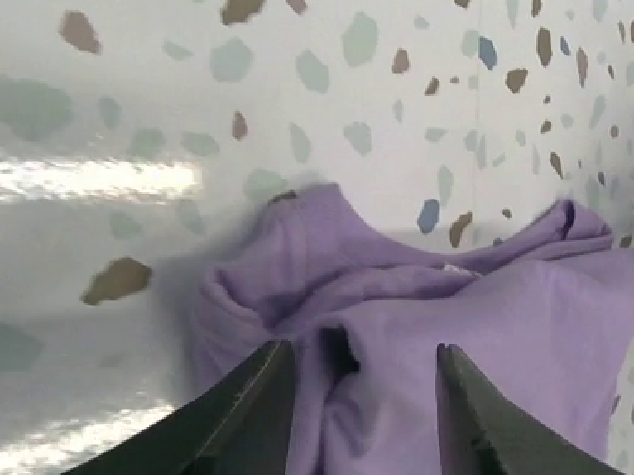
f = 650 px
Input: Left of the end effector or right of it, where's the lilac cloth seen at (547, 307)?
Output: right
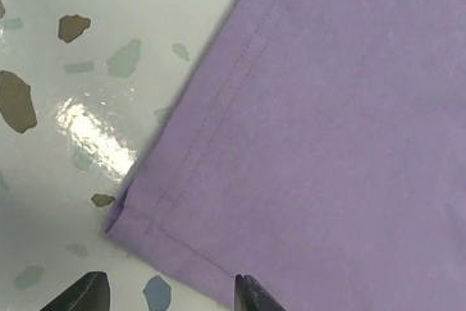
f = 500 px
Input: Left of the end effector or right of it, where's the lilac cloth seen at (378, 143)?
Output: right
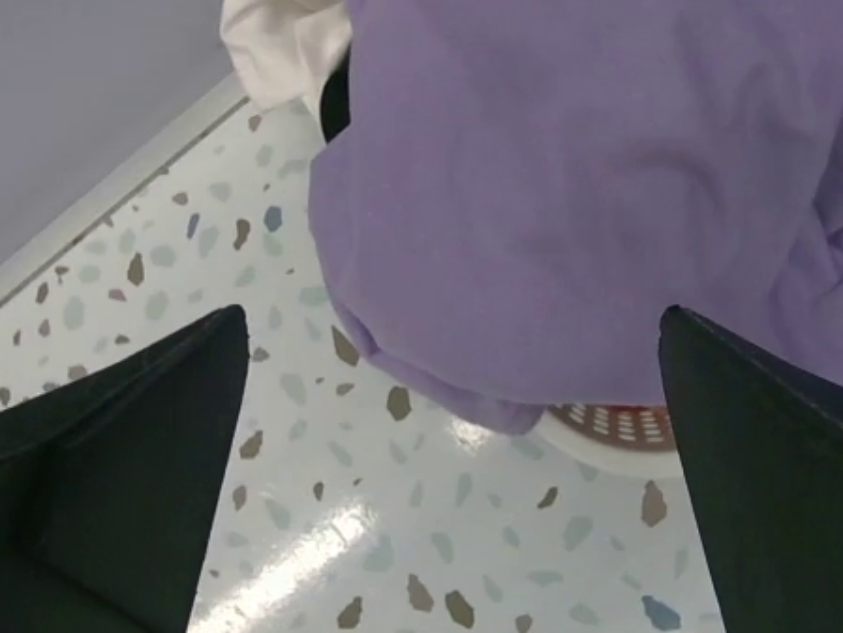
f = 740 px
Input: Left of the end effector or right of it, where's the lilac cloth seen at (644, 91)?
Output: right
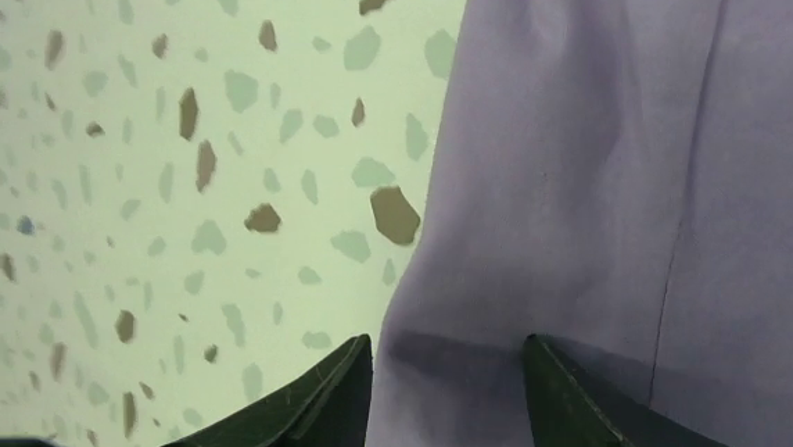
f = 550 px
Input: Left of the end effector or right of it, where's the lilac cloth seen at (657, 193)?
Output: right
